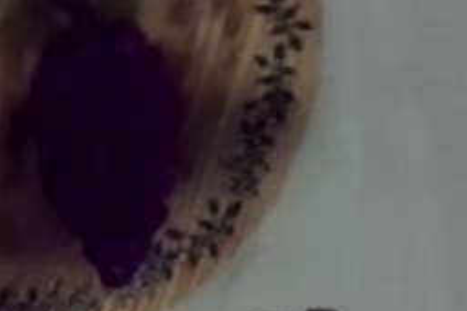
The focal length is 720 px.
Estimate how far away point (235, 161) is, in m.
0.33
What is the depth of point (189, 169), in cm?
32.6
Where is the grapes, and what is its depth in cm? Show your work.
Pixel: (110, 145)
Edges: (75, 236), (129, 26)
Span in the image = sqrt((129 - 75)**2 + (236 - 26)**2) = 217 px
Physical span ~ 8.9 cm
Depth = focal length * physical span / span in the image = 720 * 8.9 / 217 = 29.5 cm
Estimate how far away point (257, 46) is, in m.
0.33
